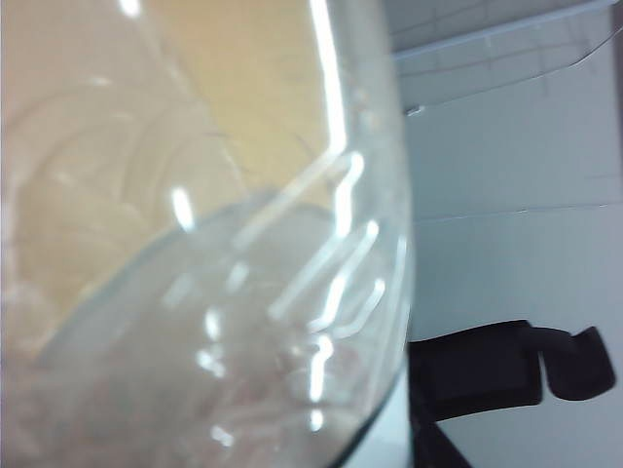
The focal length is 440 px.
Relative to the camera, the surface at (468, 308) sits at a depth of 168.5 cm.
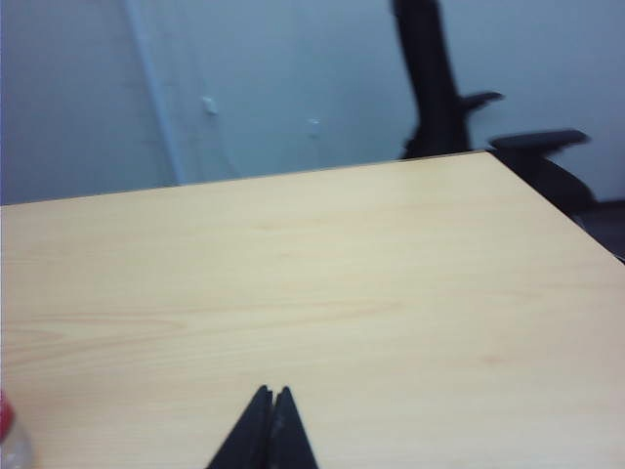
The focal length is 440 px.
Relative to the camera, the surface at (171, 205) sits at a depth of 65.2 cm.
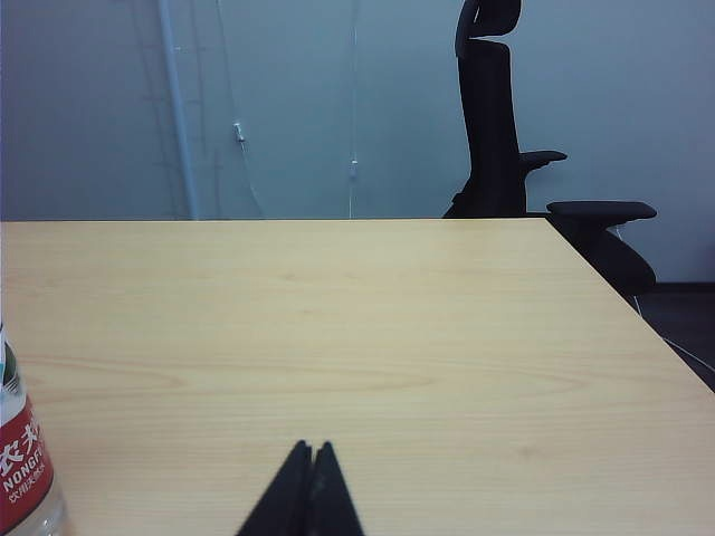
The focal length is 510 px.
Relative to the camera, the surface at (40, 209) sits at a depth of 190.9 cm.
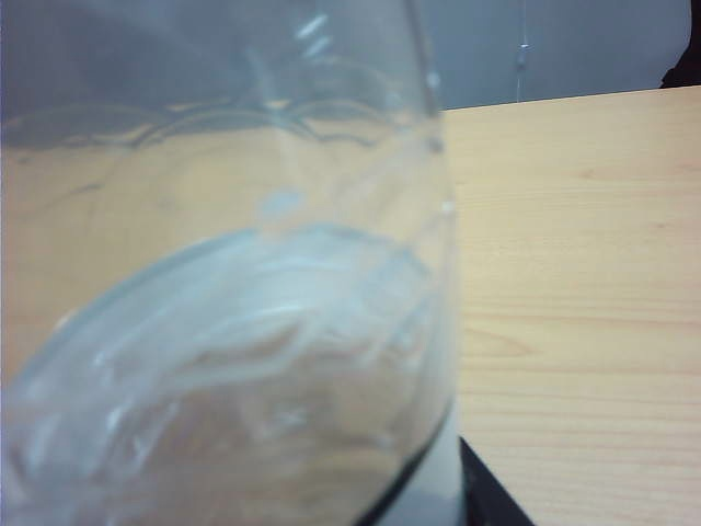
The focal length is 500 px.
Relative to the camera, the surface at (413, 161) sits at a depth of 40.6 cm.
